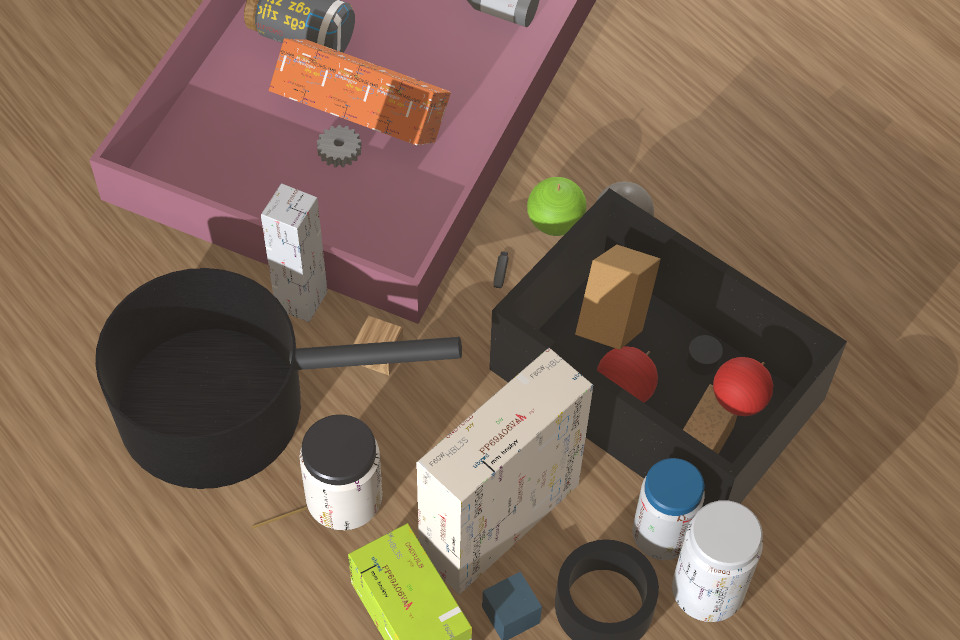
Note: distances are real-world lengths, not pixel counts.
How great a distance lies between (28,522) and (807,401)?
2.631ft

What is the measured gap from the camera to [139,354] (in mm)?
1823

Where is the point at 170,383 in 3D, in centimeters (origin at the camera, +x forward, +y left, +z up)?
(181.8, 33.0, -6.8)

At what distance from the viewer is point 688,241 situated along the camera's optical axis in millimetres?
1787

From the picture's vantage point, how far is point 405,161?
6.501 ft

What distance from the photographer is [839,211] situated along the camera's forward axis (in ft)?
6.425

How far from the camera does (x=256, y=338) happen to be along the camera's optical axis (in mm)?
1850

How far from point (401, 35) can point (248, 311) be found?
0.460m

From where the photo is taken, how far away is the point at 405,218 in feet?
6.361

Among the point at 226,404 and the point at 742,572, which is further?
the point at 226,404

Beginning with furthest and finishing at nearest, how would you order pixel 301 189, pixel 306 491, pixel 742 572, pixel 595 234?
pixel 301 189 > pixel 595 234 > pixel 306 491 > pixel 742 572

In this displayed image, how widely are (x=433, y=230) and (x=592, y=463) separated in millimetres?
338

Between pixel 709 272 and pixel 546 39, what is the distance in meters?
0.448

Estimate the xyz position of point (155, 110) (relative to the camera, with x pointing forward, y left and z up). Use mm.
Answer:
(1979, 376, 243)

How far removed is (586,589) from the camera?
1.707 m

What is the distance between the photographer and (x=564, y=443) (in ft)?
5.376

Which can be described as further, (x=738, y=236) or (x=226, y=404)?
(x=738, y=236)
